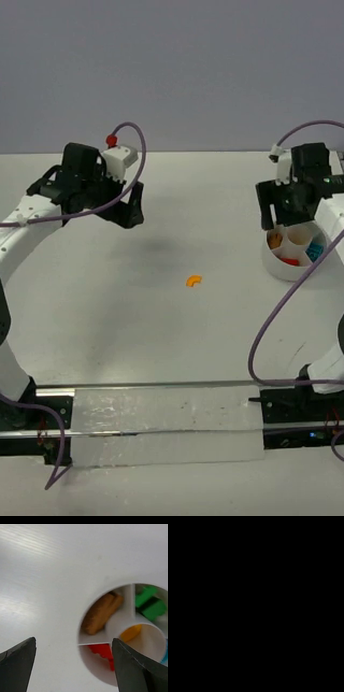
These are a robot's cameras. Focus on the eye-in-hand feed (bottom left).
- Left/right offset of the red brick at (102, 649) with respect to the end effector in centimeters? Number only. Count right as positive.
= +3.9
- What is the forward (approach-axis) distance from the jaw tips to the round white bowl at (149, 643) in centimeters? Number only.
= 3.9
- Tell me which way, left or right, the TCP should go for the round white bowl at (149, 643).
= right
